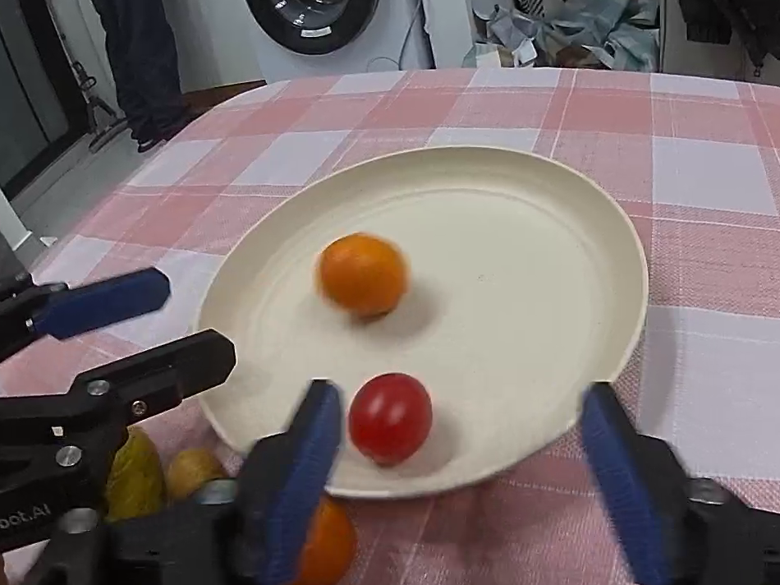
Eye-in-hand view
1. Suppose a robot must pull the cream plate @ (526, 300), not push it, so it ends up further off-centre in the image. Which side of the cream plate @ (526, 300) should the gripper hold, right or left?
Right
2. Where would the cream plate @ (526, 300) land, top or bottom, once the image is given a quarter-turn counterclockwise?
Top
